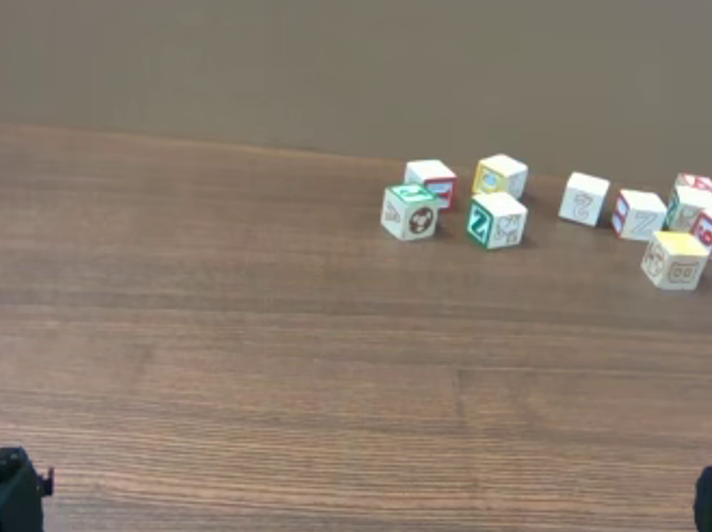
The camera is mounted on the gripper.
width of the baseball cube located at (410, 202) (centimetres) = 4.0
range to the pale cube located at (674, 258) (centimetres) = 47.9
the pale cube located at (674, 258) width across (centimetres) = 3.8
